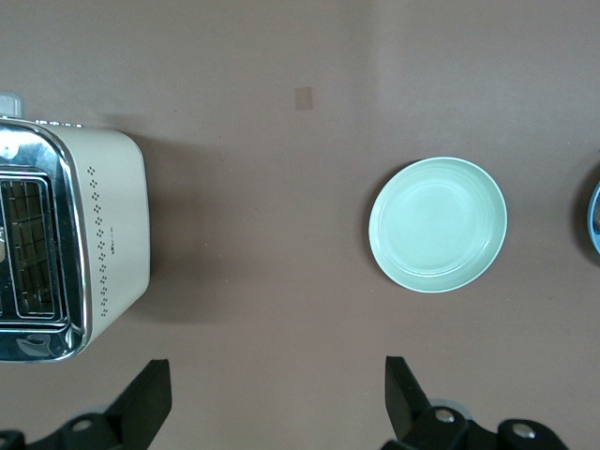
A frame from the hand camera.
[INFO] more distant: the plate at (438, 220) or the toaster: the plate
